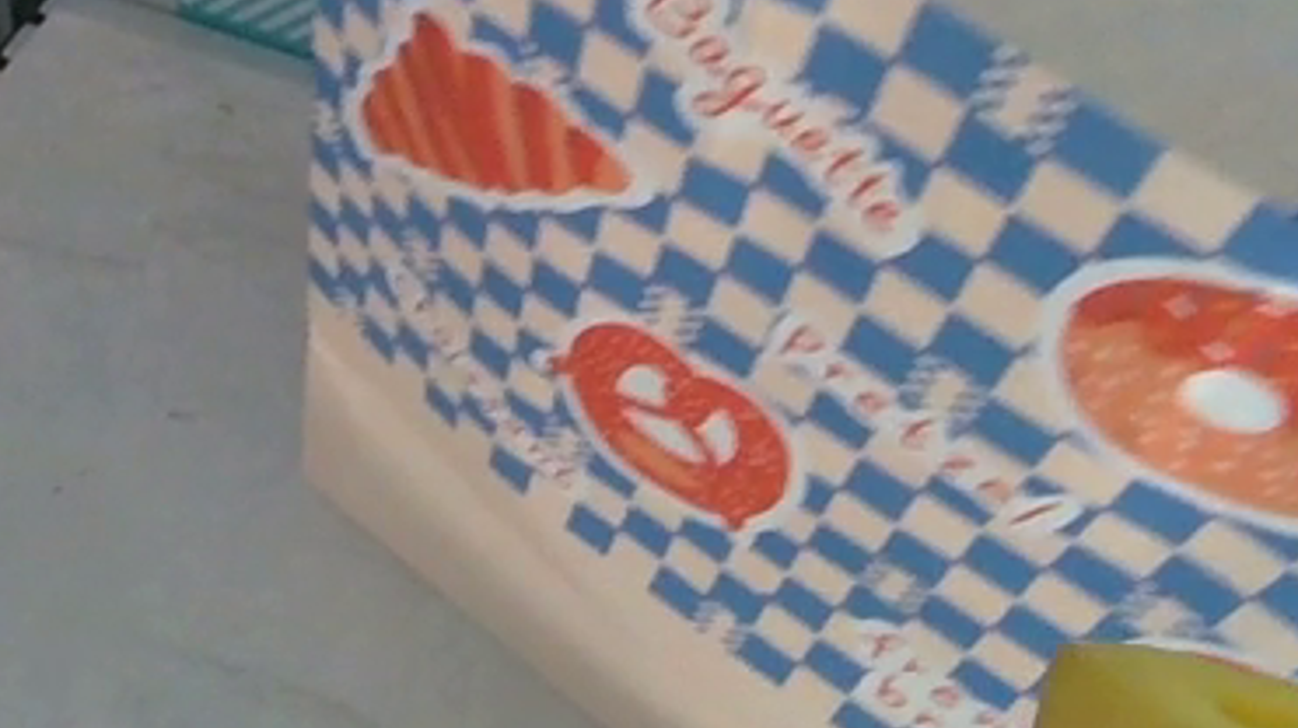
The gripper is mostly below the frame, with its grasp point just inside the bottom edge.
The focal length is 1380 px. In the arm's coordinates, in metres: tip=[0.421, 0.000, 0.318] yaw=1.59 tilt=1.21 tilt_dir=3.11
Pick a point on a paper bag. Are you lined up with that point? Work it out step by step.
Paper bag: pixel (855, 302)
Going straight down, the gripper lands: below the image
Offset right in the image ≈ 0.074 m
Offset up in the image ≈ 0.102 m
Image right, in the arm's axes = (cos(yaw), sin(yaw)) = (cos(1.59), sin(1.59)) = (-0.019, 1.000)
Image up, in the arm's axes = (-sin(yaw), cos(yaw)) = (-1.000, -0.019)
Move = offset right × image right + offset up × image up = 0.074 × (-0.019, 1.000) + 0.102 × (-1.000, -0.019) = (-0.103, 0.072) m
Target = tip + move = (0.421, 0.000) + (-0.103, 0.072) = (0.318, 0.072) m
Distance to move = √((-0.103)² + 0.072²) = 0.126 m
Lined up (within 0.02 m)? 0.126 ≥ 0.02, so no
